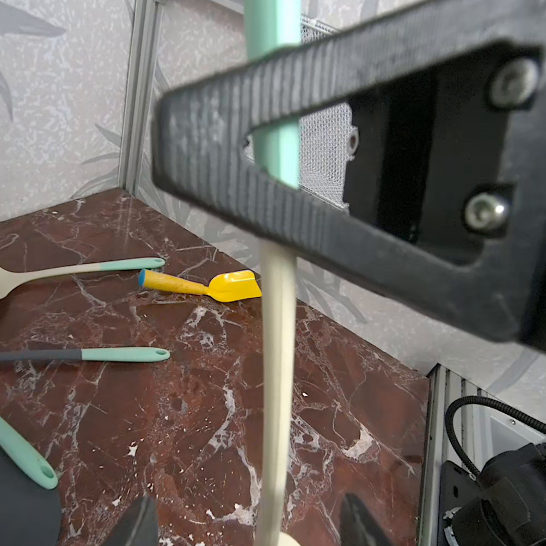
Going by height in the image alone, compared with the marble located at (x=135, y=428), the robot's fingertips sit lower.
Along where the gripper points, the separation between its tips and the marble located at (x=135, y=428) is 24 cm.
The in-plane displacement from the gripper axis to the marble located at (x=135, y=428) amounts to 13 cm left and 20 cm down.
